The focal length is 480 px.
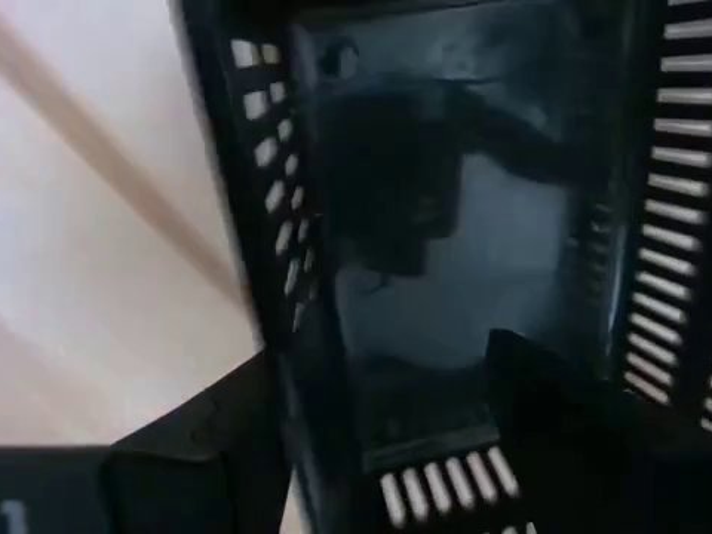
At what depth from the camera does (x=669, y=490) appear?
5.6 centimetres

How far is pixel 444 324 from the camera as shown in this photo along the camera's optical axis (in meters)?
0.142

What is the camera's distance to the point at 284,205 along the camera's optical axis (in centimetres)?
10.0

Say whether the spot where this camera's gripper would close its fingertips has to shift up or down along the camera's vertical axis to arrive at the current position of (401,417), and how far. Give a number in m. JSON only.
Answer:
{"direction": "down", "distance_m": 0.029}

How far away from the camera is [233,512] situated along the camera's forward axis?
0.065m

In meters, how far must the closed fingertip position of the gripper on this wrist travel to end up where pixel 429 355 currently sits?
0.039

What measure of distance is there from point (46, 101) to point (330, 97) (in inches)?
2.41

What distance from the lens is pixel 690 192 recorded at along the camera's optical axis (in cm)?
12.2

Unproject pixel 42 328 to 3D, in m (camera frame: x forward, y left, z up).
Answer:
(0.119, 0.079, -0.015)

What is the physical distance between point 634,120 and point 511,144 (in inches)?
1.37

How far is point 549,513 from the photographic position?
8.3cm

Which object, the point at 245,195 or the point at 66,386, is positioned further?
the point at 66,386

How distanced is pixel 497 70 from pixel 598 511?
0.097 metres

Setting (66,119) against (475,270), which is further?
(475,270)

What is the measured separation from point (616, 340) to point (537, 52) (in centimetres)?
9.2

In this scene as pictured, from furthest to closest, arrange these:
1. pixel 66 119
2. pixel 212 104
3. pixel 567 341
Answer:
pixel 567 341 > pixel 66 119 > pixel 212 104

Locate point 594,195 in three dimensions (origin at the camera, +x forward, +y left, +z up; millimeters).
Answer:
(135, -67, 20)

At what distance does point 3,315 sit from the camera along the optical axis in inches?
4.55

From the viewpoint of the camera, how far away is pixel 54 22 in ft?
0.317

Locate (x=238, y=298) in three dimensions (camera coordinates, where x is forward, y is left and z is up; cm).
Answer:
(12.7, 3.1, -0.8)

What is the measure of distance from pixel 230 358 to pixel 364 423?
4.8cm

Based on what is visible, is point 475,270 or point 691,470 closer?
point 691,470

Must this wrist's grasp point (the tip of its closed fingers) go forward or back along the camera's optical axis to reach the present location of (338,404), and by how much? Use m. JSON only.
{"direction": "forward", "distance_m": 0.033}

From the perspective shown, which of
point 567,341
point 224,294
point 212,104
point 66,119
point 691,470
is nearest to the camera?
point 691,470

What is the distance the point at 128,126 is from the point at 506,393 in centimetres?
10.1

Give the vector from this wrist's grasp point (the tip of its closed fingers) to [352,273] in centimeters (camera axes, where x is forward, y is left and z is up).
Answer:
(2.1, 1.0, 1.7)

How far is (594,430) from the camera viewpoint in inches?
2.74
